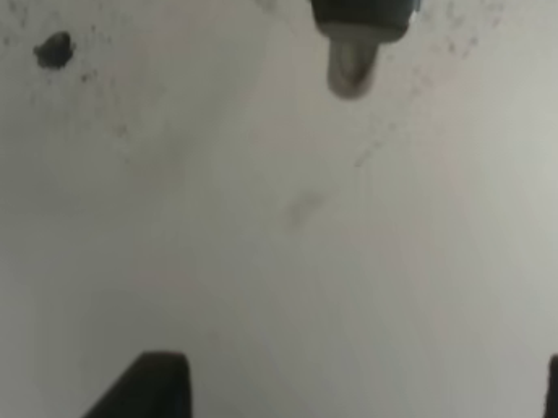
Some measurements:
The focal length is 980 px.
point 75,42/point 156,383 farther from lens ... point 75,42
point 466,272 distance from viewpoint ... 0.278 m
Euclidean point 200,277–point 135,153 ... 0.041 m
line length point 299,51 to point 15,229 ... 0.094 m
point 15,229 z-depth ... 0.280 m
viewer distance to point 200,277 ... 0.283 m
